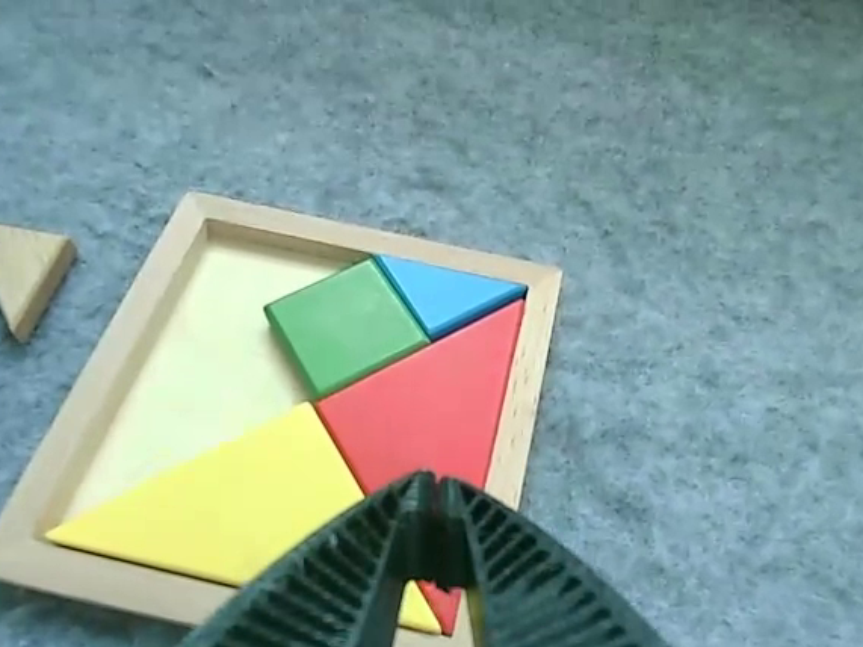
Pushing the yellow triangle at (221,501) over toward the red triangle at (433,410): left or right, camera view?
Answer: Right.
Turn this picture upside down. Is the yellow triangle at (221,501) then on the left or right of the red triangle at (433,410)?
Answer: Right.
